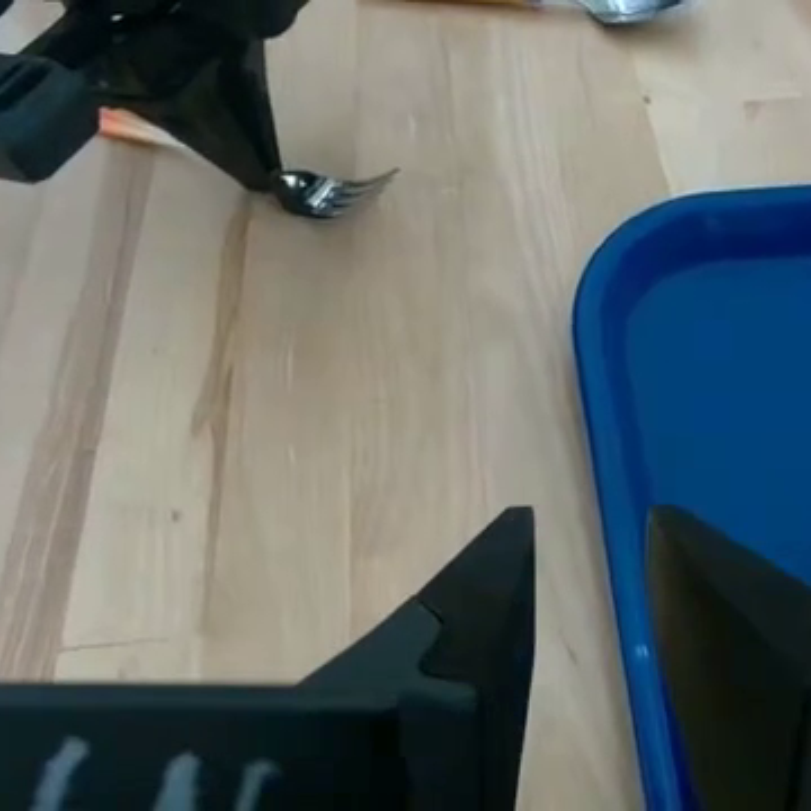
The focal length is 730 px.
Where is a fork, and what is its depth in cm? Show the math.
Position in the image: (316, 194)
Endpoints: (276, 195), (377, 193)
Span in the image = sqrt((377 - 276)**2 + (195 - 193)**2) = 101 px
Actual span ~ 4.4 cm
Distance = focal length * actual span / span in the image = 730 * 4.4 / 101 = 31.8 cm
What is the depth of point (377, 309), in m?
0.293
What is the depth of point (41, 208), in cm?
32.0
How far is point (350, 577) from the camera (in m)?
0.241
